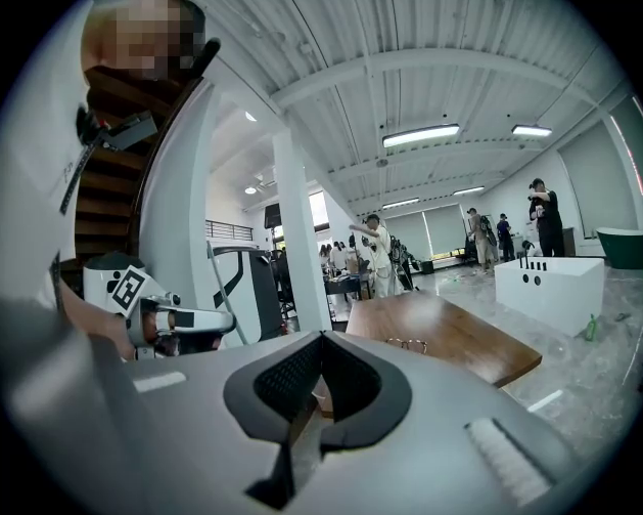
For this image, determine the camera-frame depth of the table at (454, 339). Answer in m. 0.40
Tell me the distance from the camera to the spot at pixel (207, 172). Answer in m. 0.73
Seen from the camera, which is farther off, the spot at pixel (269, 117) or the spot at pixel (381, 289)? spot at pixel (381, 289)
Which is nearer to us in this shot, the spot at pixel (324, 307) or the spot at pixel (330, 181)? spot at pixel (324, 307)
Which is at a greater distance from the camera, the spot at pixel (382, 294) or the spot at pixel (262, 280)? spot at pixel (382, 294)
